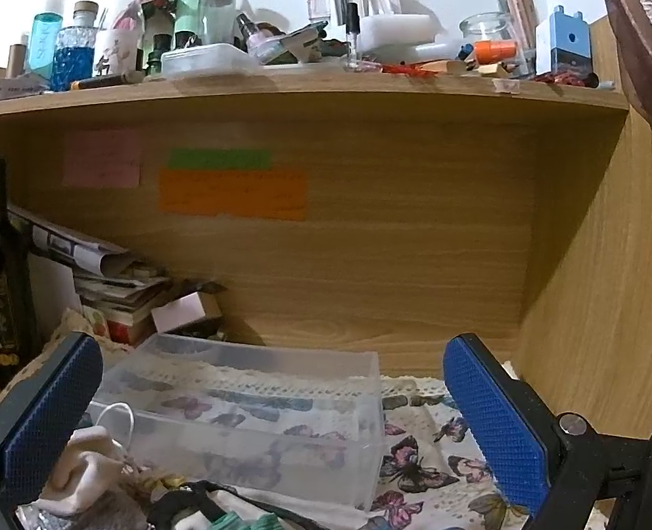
The point at x=482, y=467 or the point at x=303, y=459, which one's closer?
Answer:
the point at x=303, y=459
Estimate the true distance between the point at x=417, y=310 and the point at x=488, y=510.
Answer:
0.323 m
Can you tell if the point at x=249, y=496 is more than 0.45 m away from the camera? Reply YES or NO.
Answer:
NO
What is the true 3D distance from the point at x=303, y=459 to the point at x=416, y=198?
Answer:
0.355 m
depth from camera for the point at x=131, y=333
Answer:
0.469 m
